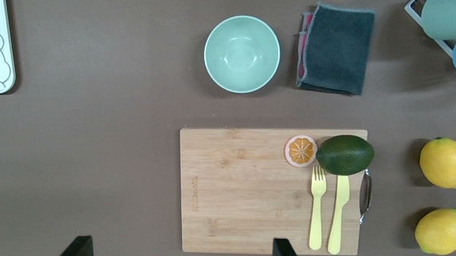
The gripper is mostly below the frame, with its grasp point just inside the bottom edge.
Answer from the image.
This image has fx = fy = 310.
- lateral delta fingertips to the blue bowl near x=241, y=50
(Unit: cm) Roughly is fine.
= 8 right
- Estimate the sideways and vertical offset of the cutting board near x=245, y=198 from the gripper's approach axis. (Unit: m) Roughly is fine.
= 0.09 right / 0.10 down
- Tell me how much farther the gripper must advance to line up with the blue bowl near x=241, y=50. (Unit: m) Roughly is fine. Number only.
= 0.38
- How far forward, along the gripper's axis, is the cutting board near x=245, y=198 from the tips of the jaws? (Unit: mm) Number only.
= 391
